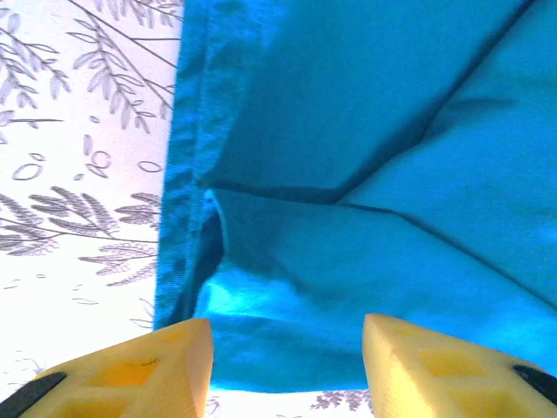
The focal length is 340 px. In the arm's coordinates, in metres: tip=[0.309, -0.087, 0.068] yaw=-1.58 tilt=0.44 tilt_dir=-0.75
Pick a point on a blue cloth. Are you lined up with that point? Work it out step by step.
Blue cloth: pixel (362, 148)
Spot straight below the gripper: (255, 285)
Offset right in the picture ≈ 0.051 m
Offset up in the picture ≈ 0.053 m
Picture right, in the arm's axes = (cos(yaw), sin(yaw)) = (cos(-1.58), sin(-1.58)) = (-0.009, -1.000)
Picture up, in the arm's axes = (-sin(yaw), cos(yaw)) = (1.000, -0.009)
Move = offset right * picture right + offset up * picture up = 0.051 * (-0.009, -1.000) + 0.053 * (1.000, -0.009) = (0.053, -0.051) m
Goal = tip + move = (0.309, -0.087) + (0.053, -0.051) = (0.362, -0.138) m
Length of the move = sqrt(0.053^2 + (-0.051)^2) = 0.074 m
Lined up (within 0.02 m)? 0.074 >= 0.02, so no
